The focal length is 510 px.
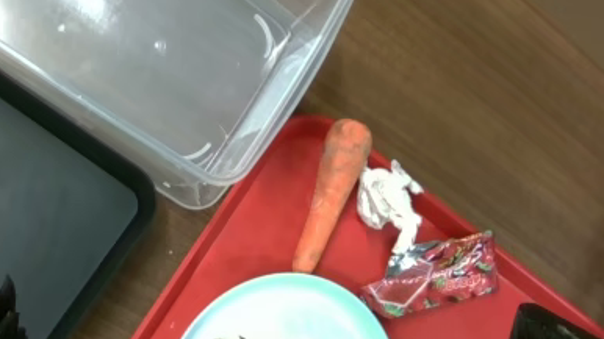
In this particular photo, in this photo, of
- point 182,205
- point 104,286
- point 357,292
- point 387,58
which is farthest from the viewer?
point 387,58

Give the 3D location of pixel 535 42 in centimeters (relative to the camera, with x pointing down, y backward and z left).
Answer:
(-13.4, -54.8, -24.6)

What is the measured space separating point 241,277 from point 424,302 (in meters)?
0.157

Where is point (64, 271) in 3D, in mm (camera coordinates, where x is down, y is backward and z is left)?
(71, -345, 165)

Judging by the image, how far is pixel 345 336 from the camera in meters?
0.401

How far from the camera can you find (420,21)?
0.498 metres

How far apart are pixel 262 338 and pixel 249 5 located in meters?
0.270

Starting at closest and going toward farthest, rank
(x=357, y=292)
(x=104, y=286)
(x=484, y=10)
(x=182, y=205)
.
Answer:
(x=104, y=286), (x=182, y=205), (x=357, y=292), (x=484, y=10)

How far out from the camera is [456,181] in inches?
18.95

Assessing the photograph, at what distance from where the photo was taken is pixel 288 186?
415 millimetres

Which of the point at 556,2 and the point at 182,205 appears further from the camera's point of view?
the point at 556,2

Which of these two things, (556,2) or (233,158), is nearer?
(233,158)

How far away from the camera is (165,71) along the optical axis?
0.393 metres

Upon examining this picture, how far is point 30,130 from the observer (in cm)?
35.0

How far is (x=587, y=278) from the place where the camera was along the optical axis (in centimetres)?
52.1

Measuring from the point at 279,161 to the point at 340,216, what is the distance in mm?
69

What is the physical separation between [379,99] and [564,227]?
0.231m

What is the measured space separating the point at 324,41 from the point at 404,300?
0.223 m

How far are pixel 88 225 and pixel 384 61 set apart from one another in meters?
0.294

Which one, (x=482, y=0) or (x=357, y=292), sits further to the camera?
(x=482, y=0)

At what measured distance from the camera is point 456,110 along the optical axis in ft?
1.626

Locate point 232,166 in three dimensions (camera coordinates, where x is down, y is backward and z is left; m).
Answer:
(-0.002, -0.337, 0.047)

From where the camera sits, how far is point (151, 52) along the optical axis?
39.1 centimetres
